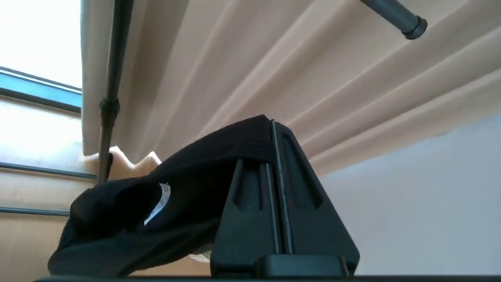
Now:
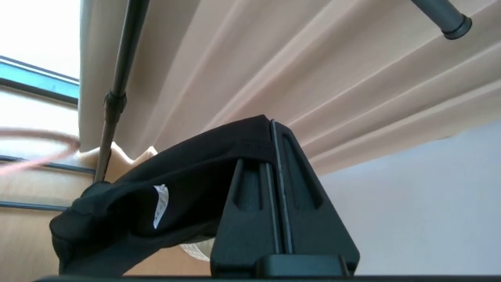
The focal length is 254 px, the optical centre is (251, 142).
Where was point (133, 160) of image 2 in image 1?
[134, 165]
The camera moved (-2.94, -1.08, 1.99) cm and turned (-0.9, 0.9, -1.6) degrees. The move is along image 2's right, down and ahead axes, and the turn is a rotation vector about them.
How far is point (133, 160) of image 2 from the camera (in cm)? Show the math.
In image 1: (134, 165)
Lens distortion: small
Without the rotation = (134, 165) rotated by (0.9, -0.9, 1.6) degrees = (129, 158)
Parallax in x = 129 - 133 = -4 px, too small to triangulate
Depth by eye ≈ 119.2 cm
